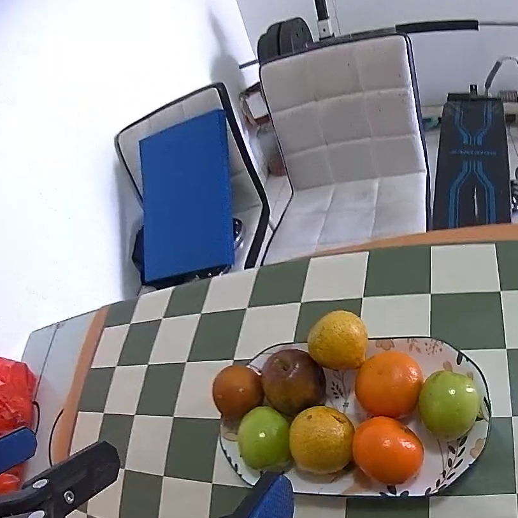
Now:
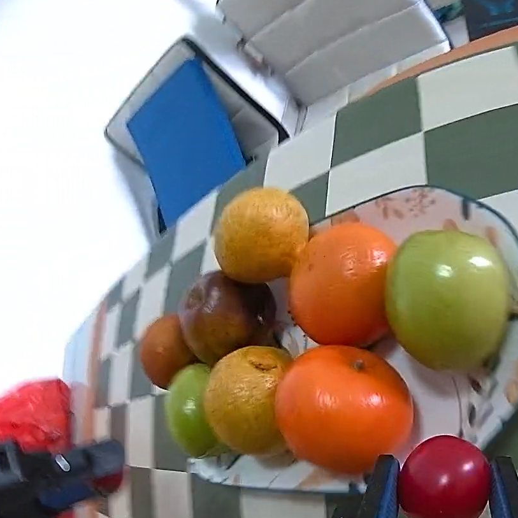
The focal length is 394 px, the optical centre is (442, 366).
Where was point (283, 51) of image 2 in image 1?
[295, 135]
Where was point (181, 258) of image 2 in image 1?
[213, 312]
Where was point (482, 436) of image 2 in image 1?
[457, 473]
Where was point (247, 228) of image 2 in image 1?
[343, 338]
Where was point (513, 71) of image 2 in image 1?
[491, 264]
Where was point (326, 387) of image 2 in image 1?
[393, 440]
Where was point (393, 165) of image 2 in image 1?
[408, 311]
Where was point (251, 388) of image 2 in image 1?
[336, 431]
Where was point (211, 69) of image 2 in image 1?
[229, 123]
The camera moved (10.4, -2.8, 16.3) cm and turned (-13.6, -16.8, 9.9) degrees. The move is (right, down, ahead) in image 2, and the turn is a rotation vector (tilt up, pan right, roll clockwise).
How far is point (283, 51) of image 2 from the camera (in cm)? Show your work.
In image 1: (295, 135)
Lens distortion: too large to triangulate
Depth ~ 65.3 cm
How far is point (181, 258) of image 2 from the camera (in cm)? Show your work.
In image 1: (213, 312)
Lens distortion: too large to triangulate
Depth ~ 35.1 cm
